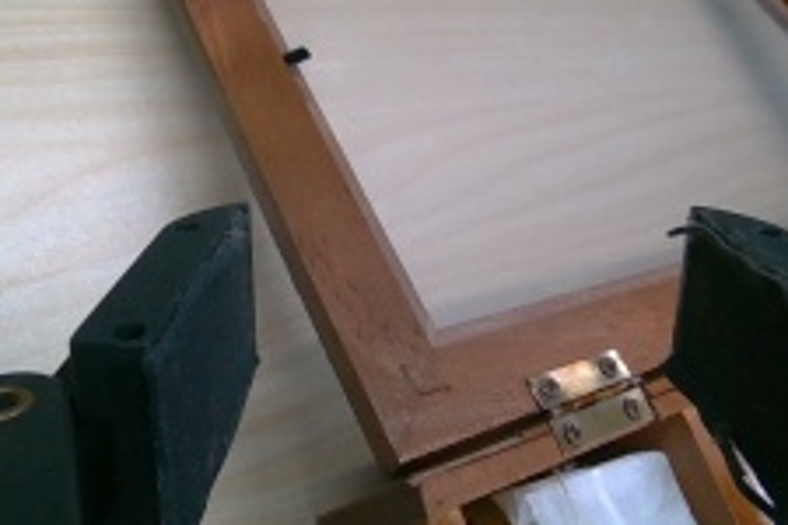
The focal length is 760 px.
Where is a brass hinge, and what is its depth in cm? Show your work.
Position in the image: (590, 397)
Edge pixels: (575, 363), (610, 439)
Size in pixels = sqrt((610 - 575)^2 + (439 - 363)^2) = 84 px
Actual size ≈ 1.6 cm
Depth = focal length * actual size / size in pixels = 760 * 1.6 / 84 = 14.5 cm
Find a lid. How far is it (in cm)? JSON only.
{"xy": [530, 68], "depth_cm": 26.2}
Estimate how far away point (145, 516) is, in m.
0.072
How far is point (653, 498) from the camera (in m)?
0.149
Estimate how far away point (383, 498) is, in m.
0.132
